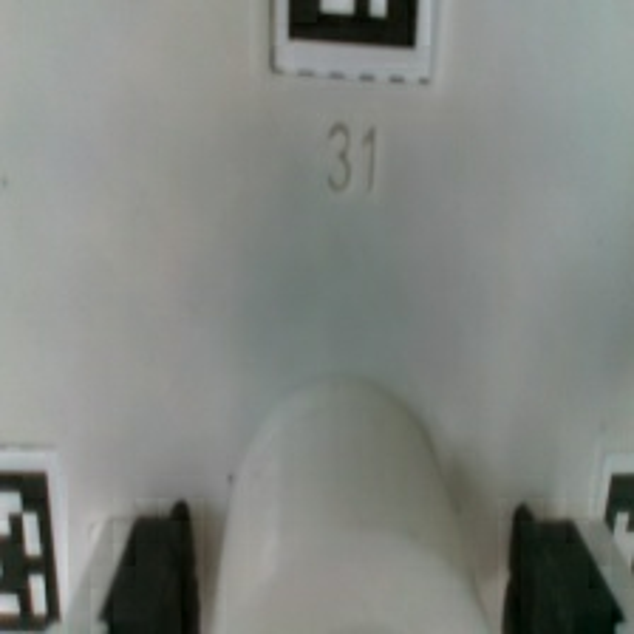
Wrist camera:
is the point at [4, 35] closer than 150 millimetres to the camera
Yes.
From where this photo was taken, how far away is the point at [343, 60]? Report lengths in mm.
About 67 millimetres.
At what distance from the camera does the point at [601, 496] appear? Report lengths in mm.
About 87 millimetres.
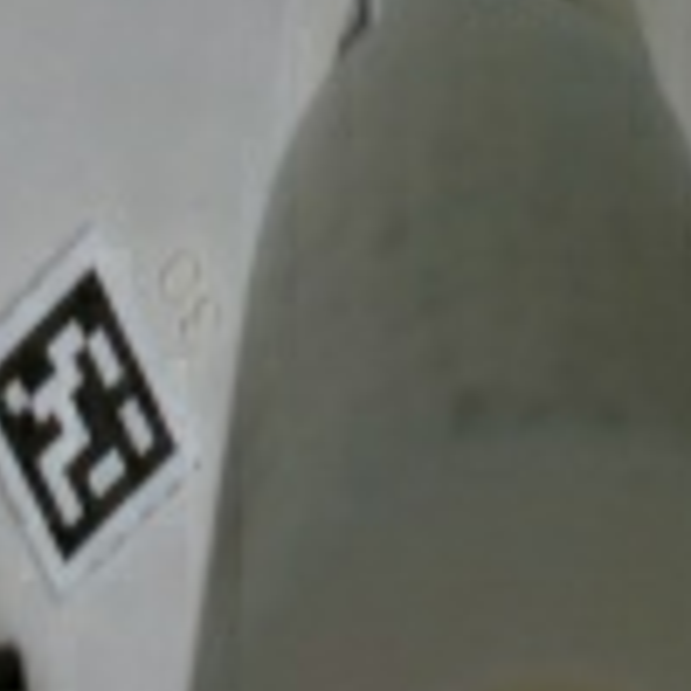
is the leg at pixel [500, 321] closer than 120 millimetres to the camera
Yes.
From where this photo was taken, how far away is the point at [252, 570]? Report lengths in mm.
About 60 millimetres.
At what distance from the camera does the point at [376, 369] appear? Report lengths in mm.
About 62 millimetres.
